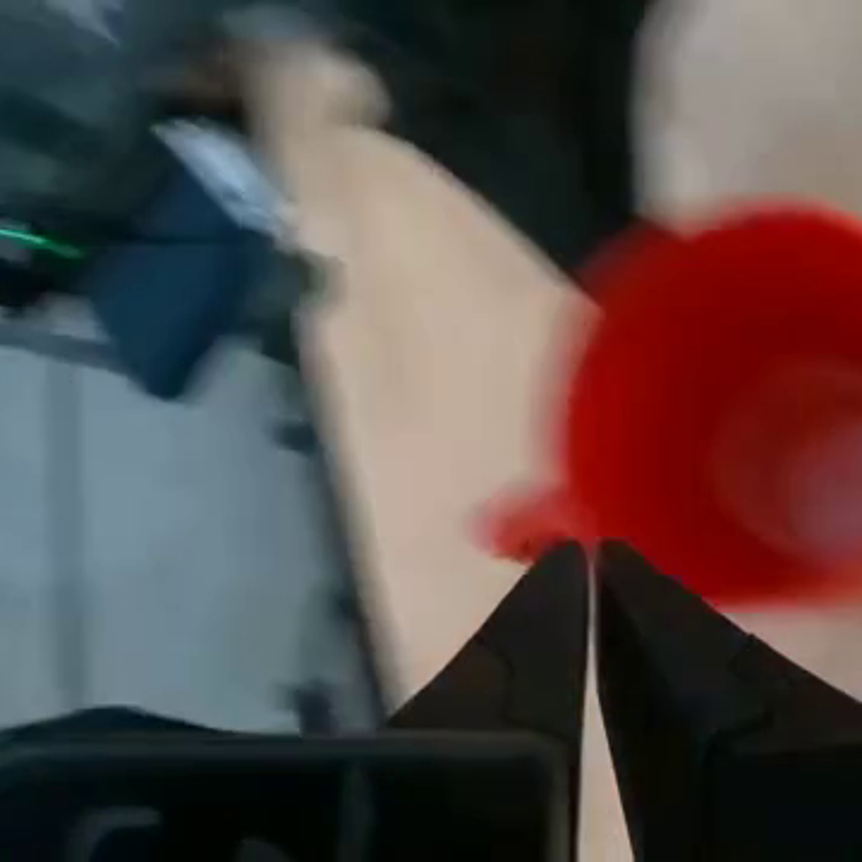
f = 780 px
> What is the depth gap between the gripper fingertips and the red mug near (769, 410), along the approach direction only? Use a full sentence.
The forward offset of the red mug near (769, 410) from the gripper's fingertips along the gripper's pointing direction is 4.8 in.
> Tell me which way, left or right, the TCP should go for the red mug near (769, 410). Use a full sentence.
Horizontally, the red mug near (769, 410) is offset from the gripper to the right.
